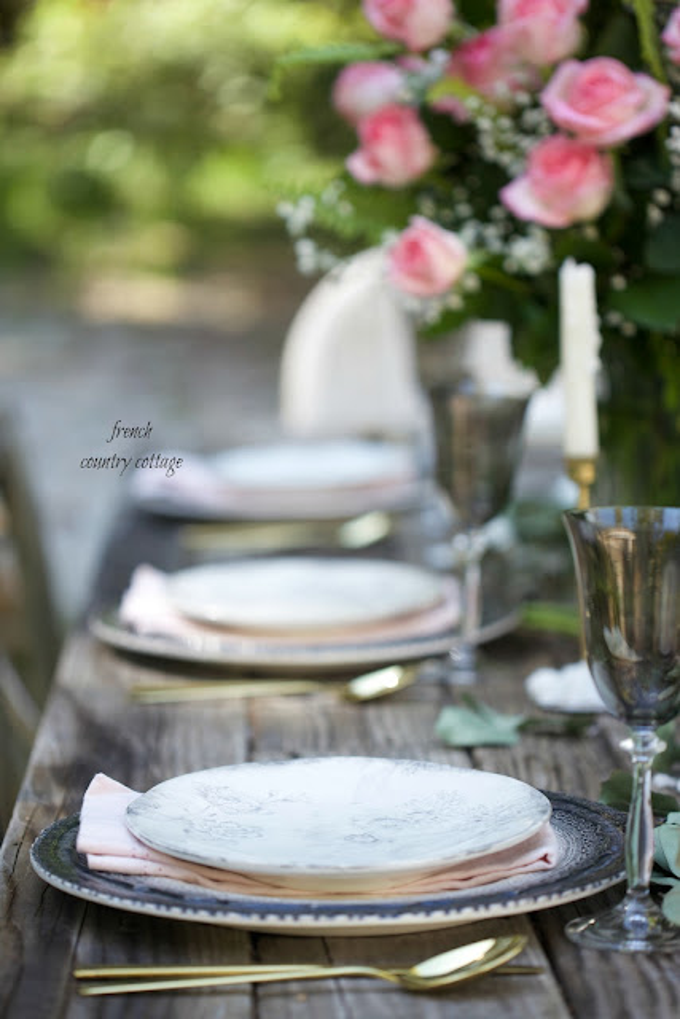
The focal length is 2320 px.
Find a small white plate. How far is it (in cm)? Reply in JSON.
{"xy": [338, 819], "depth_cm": 109.9}
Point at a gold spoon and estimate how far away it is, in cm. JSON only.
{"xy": [230, 976], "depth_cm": 99.3}
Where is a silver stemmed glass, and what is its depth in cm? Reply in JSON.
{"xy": [475, 488], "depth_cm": 156.1}
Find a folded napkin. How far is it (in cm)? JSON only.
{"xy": [148, 860], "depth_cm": 105.5}
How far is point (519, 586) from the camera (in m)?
1.78
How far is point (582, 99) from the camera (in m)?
1.50
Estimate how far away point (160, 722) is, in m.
1.41
